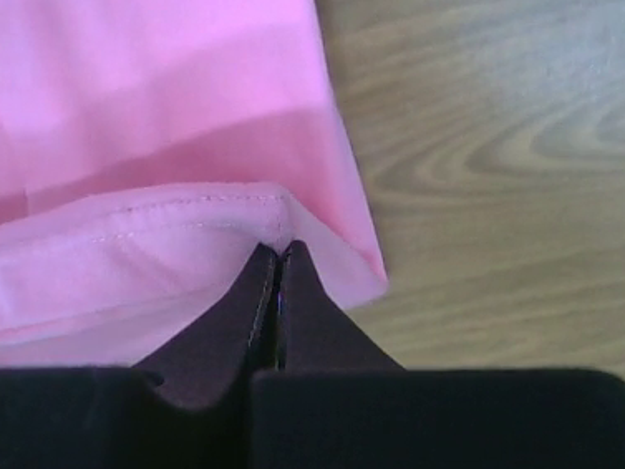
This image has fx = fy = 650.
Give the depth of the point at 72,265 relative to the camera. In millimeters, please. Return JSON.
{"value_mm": 190}

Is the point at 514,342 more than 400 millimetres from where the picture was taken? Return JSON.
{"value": false}

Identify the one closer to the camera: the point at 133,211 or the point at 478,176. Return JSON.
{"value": "point at 133,211"}

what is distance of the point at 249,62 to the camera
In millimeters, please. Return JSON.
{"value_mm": 196}

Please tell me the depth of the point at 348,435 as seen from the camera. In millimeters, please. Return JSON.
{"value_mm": 33}

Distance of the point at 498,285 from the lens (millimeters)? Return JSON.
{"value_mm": 232}

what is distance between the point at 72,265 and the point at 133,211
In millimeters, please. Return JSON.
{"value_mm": 30}

